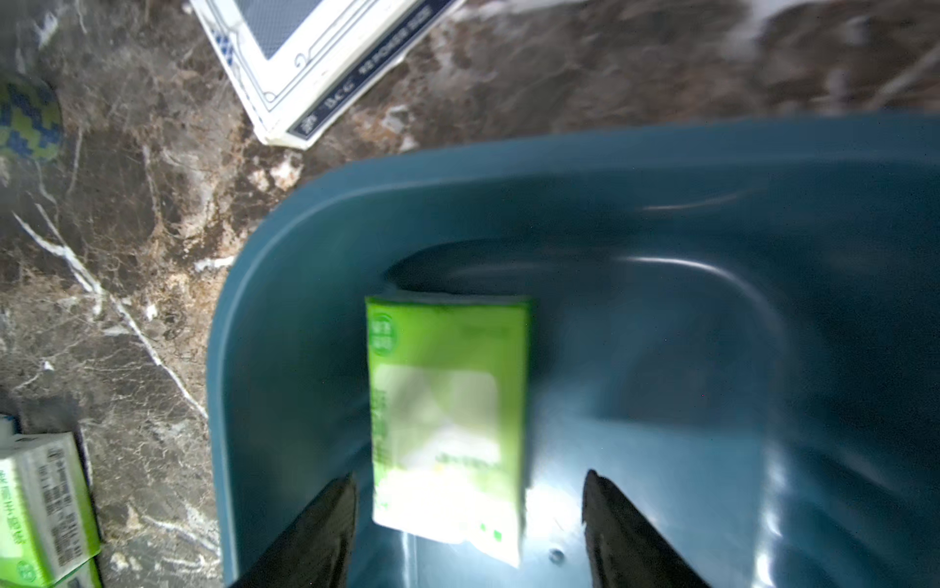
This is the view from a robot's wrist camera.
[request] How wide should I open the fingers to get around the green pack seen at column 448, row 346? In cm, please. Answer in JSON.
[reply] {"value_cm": 4.7}
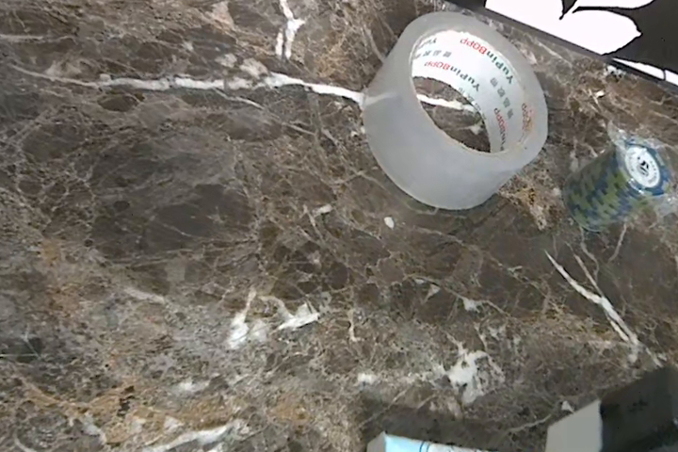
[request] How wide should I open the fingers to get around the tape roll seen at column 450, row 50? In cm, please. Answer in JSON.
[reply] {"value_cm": 10.7}
